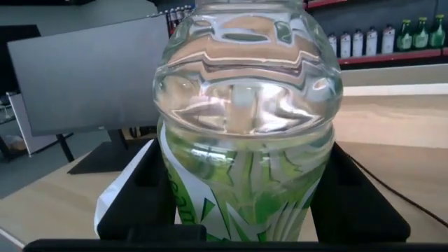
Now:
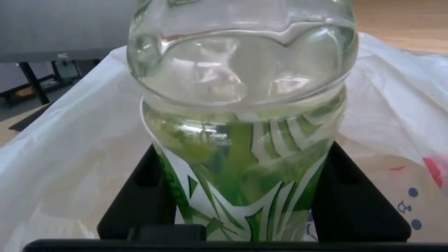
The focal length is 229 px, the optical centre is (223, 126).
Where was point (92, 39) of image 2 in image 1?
[119, 118]
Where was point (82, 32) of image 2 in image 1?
[113, 114]
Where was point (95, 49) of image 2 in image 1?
[120, 123]
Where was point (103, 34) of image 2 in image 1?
[126, 115]
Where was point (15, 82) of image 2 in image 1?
[48, 141]
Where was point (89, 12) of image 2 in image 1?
[118, 104]
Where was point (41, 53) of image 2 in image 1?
[87, 127]
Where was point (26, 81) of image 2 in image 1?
[55, 140]
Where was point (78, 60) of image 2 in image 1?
[110, 129]
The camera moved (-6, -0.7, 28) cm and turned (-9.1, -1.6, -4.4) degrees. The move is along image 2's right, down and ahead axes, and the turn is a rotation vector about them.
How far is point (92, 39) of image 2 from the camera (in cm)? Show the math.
In image 1: (119, 118)
Lens distortion: small
Corrected for the turn = (119, 118) rotated by (9.1, 1.6, 4.4) degrees = (127, 74)
Parallax in x = 127 − 92 = 35 px
Pixels from centre = 127 − 223 = -96 px
Depth = (focal length × move right − pixels from centre × move ahead) / parallax = (229 × (-6) − (-96) × 28) / 35 = (-1374 − (-2688)) / 35 = 1314 / 35 = 37.5 cm
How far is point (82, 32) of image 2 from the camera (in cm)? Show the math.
In image 1: (113, 114)
Lens distortion: small
Corrected for the turn = (113, 114) rotated by (9.1, 1.6, 4.4) degrees = (121, 69)
Parallax in x = 121 − 82 = 39 px
Pixels from centre = 121 − 223 = -102 px
Depth = (focal length × move right − pixels from centre × move ahead) / parallax = (229 × (-6) − (-102) × 28) / 39 = (-1374 − (-2856)) / 39 = 1482 / 39 = 38.0 cm
